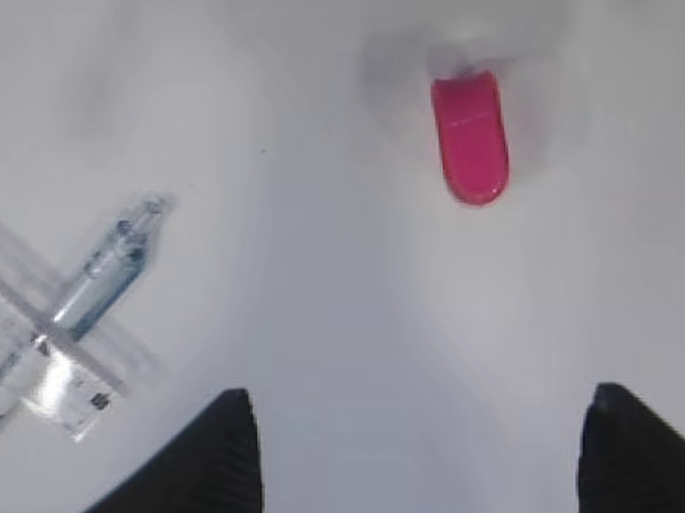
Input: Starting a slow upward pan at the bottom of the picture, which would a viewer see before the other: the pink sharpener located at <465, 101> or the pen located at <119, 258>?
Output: the pen
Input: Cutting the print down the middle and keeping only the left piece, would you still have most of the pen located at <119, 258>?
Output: yes
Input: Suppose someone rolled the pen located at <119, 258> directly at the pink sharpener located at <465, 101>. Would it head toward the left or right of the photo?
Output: right
